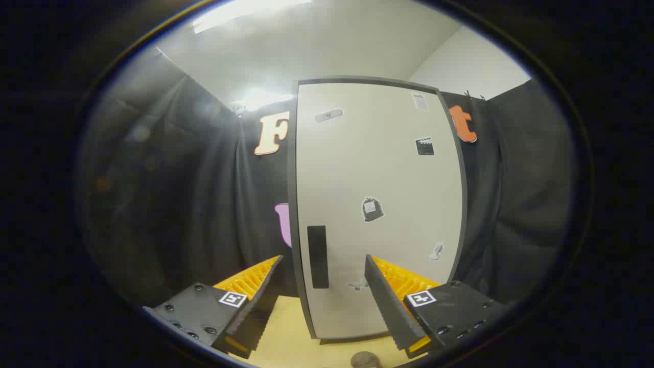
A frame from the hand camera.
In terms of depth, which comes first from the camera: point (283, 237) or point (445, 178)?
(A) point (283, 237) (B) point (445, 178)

(B) point (445, 178)

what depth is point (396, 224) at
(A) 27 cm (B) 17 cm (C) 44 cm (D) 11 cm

(A) 27 cm

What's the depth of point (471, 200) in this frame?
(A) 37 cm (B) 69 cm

(B) 69 cm

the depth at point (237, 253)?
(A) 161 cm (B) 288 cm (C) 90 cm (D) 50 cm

(C) 90 cm

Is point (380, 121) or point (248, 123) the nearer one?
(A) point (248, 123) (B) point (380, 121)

(B) point (380, 121)

